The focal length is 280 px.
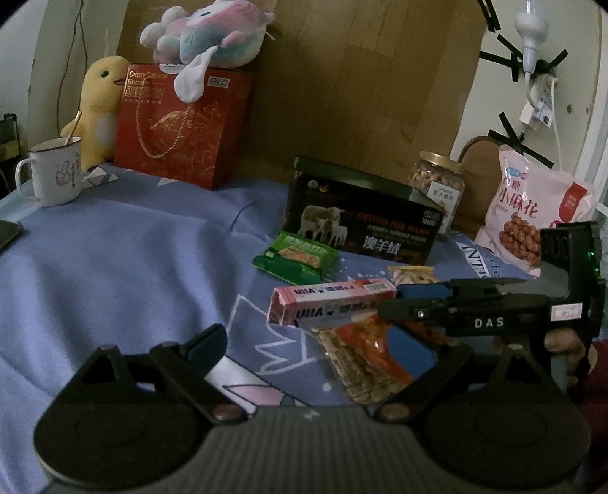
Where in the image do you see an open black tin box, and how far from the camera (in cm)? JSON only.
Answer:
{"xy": [361, 224], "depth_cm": 33.8}

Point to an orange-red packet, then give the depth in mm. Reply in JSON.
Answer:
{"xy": [364, 360], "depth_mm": 195}

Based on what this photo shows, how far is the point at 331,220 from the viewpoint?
334 mm

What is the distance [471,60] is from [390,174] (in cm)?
32.1

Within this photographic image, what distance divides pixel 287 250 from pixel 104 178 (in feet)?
1.116

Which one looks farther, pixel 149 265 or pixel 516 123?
pixel 516 123

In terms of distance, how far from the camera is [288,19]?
381mm

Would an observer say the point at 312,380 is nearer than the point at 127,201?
Yes

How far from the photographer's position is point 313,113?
48.1 cm

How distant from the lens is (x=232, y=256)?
282 mm

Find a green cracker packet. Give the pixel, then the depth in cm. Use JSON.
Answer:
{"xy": [296, 258], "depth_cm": 27.4}

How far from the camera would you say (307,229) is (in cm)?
33.8

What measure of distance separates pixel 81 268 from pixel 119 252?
0.152 ft

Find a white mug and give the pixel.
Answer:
[53, 171]

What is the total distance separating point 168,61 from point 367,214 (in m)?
0.412

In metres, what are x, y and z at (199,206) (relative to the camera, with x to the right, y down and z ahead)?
(-0.150, -0.073, 0.355)

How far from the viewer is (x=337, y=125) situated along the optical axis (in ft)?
1.617

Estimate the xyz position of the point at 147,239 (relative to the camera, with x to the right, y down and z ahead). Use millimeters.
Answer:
(-174, -22, 265)

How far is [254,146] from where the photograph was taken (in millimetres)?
513

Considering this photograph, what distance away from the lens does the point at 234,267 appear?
26.8 centimetres

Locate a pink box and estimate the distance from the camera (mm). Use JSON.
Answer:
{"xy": [330, 300], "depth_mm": 230}

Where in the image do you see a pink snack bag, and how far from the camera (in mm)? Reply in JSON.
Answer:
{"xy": [532, 212], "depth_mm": 427}

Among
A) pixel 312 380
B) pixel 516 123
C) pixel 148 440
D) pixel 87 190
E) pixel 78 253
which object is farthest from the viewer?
pixel 516 123
